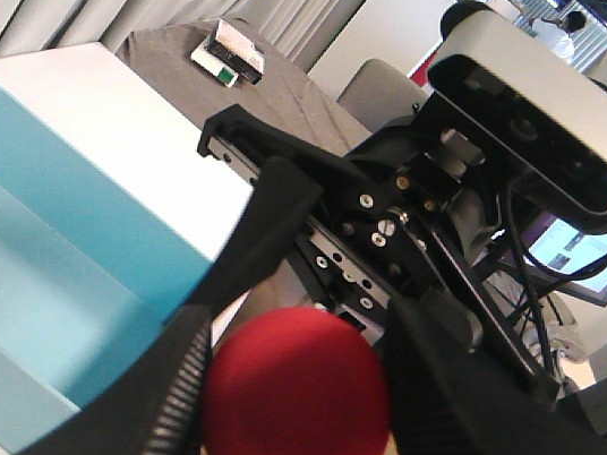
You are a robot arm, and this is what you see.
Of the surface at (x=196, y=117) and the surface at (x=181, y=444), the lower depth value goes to the surface at (x=181, y=444).
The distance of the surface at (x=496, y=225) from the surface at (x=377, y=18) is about 251.1 cm.
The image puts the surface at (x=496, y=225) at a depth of 22.3 cm.
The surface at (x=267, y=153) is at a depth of 21.9 cm.
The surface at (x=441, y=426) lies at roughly 8.5 cm from the camera.
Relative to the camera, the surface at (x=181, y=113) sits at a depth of 105.2 cm.
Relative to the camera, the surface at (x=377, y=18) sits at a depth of 252.6 cm.
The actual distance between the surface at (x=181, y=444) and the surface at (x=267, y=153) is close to 14.4 cm.
